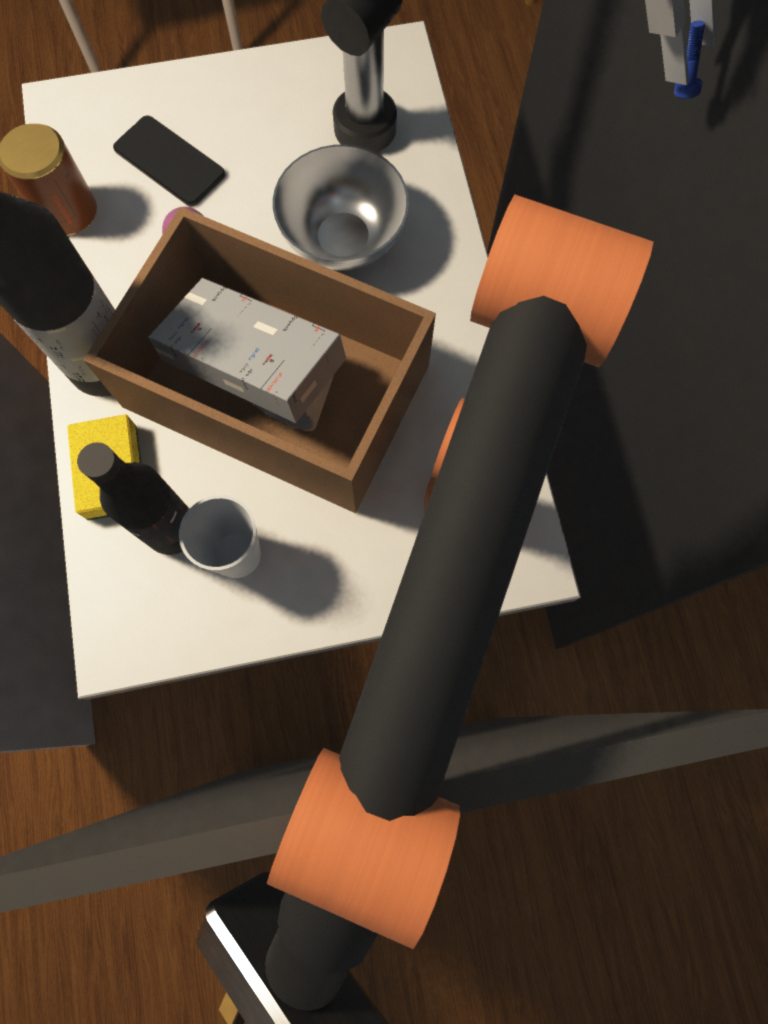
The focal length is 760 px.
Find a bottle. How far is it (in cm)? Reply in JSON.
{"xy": [135, 497], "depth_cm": 67.8}
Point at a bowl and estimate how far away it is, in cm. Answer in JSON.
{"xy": [341, 206], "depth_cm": 94.7}
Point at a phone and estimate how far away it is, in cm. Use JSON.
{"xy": [169, 160], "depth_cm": 96.2}
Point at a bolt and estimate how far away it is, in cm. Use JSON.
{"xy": [692, 62], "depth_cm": 65.9}
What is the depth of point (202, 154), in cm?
96.4
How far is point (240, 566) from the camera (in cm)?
75.3
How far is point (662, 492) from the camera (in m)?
0.98
